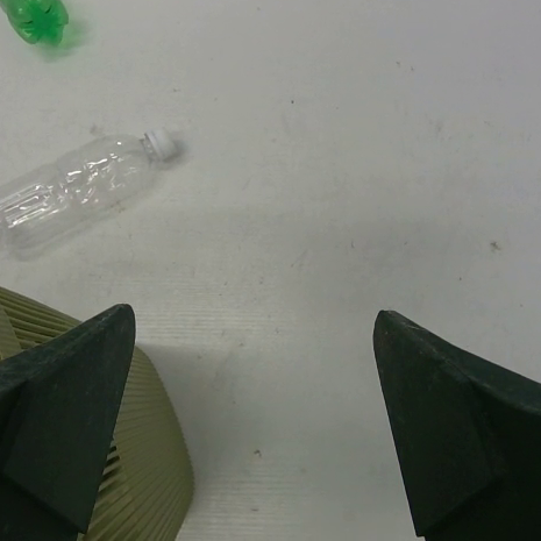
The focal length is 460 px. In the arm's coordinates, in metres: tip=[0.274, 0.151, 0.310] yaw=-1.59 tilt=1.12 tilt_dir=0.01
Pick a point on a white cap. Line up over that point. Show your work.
White cap: pixel (162, 144)
Going straight down, the gripper lands at: (279, 359)
Gap right in the image: about -0.117 m
Gap up in the image: about 0.214 m
Image right, in the arm's axes = (cos(yaw), sin(yaw)) = (cos(-1.59), sin(-1.59)) = (-0.019, -1.000)
Image up, in the arm's axes = (-sin(yaw), cos(yaw)) = (1.000, -0.019)
Move = gap right * image right + gap up * image up = -0.117 * (-0.019, -1.000) + 0.214 * (1.000, -0.019) = (0.216, 0.113) m
Target = tip + move = (0.274, 0.151) + (0.216, 0.113) = (0.490, 0.264) m
Distance to move = sqrt(0.216^2 + 0.113^2) = 0.244 m
Already lined up (within 0.02 m)? 0.244 >= 0.02, so no
